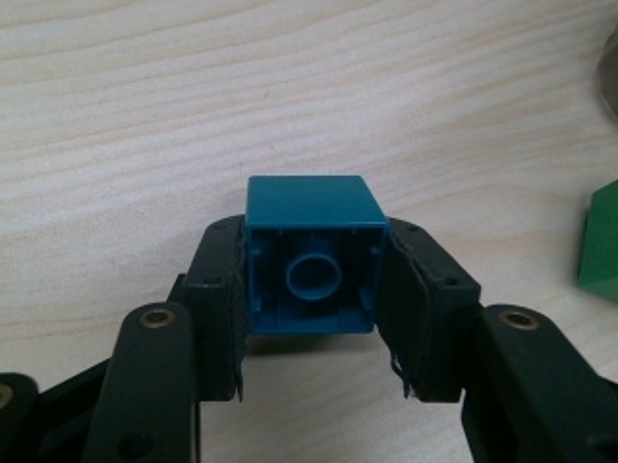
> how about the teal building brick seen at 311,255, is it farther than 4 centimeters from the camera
yes
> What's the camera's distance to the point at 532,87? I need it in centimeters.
Maybe 15.2 centimeters.
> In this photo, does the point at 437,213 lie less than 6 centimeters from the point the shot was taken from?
no
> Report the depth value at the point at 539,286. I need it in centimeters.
Close to 12.9 centimeters.
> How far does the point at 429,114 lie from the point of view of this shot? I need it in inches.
5.7 inches from the camera.
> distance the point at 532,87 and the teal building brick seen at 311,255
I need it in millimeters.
I get 116 millimeters.
